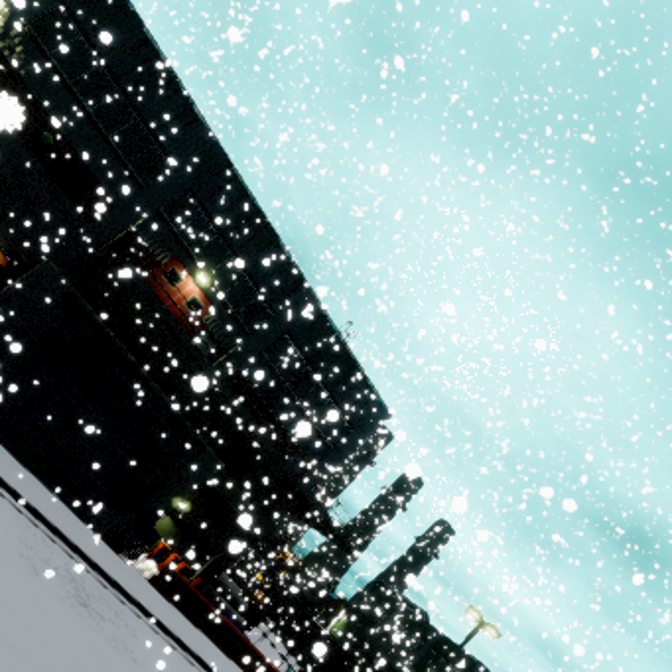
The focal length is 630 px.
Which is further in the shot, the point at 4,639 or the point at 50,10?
the point at 50,10

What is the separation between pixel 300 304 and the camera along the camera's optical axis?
110 ft

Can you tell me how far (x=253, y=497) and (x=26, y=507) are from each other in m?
17.4

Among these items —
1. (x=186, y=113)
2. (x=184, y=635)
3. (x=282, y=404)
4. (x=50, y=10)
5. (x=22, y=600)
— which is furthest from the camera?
(x=282, y=404)

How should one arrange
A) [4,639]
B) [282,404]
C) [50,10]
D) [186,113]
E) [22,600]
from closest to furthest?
[4,639] → [22,600] → [50,10] → [186,113] → [282,404]

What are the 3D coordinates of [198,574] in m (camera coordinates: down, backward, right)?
(12.61, -31.68, -7.23)

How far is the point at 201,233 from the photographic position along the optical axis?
30540 mm

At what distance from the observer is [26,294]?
810 inches

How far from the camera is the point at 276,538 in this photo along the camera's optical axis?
33356 mm

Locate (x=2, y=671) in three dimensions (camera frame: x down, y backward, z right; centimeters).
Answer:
(446, -793, -441)

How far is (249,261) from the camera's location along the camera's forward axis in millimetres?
32512

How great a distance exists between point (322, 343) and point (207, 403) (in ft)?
22.8

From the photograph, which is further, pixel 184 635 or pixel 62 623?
pixel 184 635

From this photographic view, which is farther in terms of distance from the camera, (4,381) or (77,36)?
(77,36)

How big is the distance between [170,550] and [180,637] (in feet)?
39.9

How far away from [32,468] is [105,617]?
8370mm

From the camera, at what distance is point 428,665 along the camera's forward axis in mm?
69604

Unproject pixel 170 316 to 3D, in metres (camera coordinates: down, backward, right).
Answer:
(-0.54, -27.64, -6.95)

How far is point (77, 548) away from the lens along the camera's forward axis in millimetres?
17250

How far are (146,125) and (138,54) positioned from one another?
2739 millimetres

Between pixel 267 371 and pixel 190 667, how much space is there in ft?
56.5

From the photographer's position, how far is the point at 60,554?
16.1 m

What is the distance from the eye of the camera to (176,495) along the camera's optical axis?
2292 centimetres
